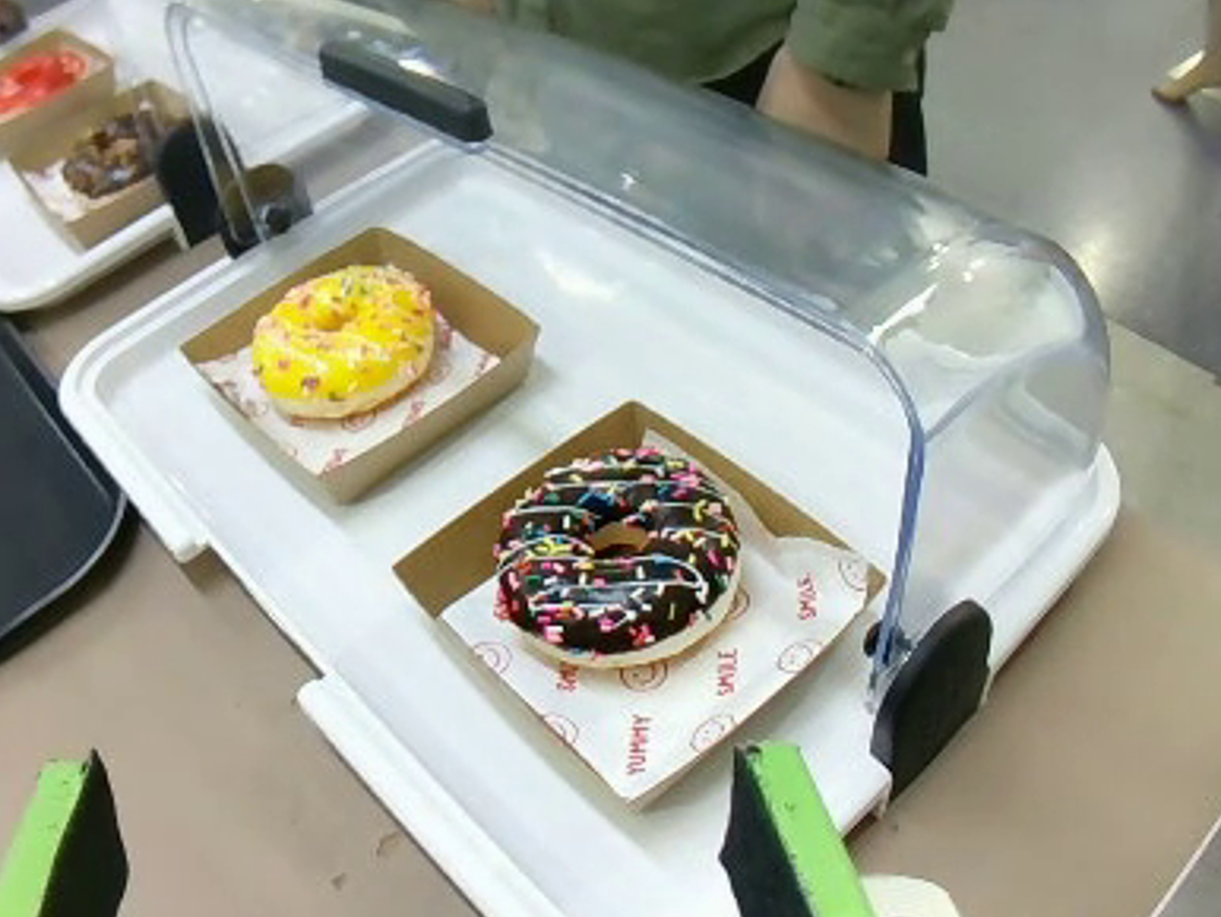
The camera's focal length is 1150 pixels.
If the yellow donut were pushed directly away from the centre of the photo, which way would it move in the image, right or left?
Left.
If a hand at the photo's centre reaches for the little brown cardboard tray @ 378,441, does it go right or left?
Left.
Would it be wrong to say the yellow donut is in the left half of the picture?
No.
